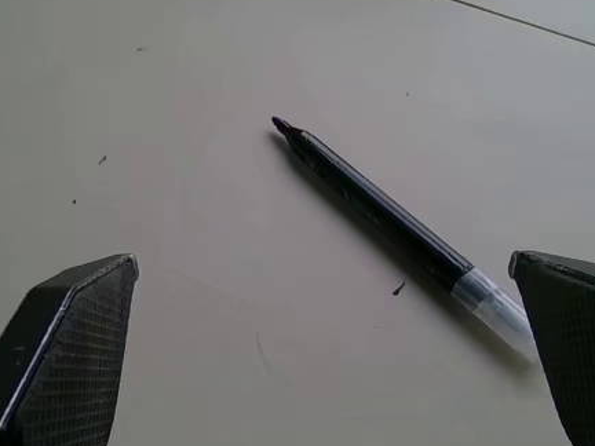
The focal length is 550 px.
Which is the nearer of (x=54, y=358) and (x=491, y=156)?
(x=54, y=358)

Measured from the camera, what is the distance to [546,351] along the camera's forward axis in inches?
3.74

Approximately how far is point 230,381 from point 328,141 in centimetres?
10.9

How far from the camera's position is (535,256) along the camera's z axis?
100mm

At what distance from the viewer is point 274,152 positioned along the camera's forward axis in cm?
22.8

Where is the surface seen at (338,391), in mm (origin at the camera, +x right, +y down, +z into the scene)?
(12, 52, 166)

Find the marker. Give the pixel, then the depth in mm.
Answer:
(395,229), 194 mm

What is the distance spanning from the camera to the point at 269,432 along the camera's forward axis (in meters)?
0.157

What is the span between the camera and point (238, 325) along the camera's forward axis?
0.180 metres

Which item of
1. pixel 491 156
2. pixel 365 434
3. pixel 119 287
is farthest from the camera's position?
pixel 491 156

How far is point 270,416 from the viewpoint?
6.30 inches

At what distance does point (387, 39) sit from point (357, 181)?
9.8 cm

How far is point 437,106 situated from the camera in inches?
9.31

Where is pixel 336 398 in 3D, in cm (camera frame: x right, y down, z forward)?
(1.2, 5.3, 16.4)

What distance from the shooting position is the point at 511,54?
0.254 metres

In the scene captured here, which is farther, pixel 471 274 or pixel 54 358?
pixel 471 274

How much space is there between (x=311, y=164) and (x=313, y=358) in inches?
3.11

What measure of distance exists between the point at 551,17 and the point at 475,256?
143 millimetres
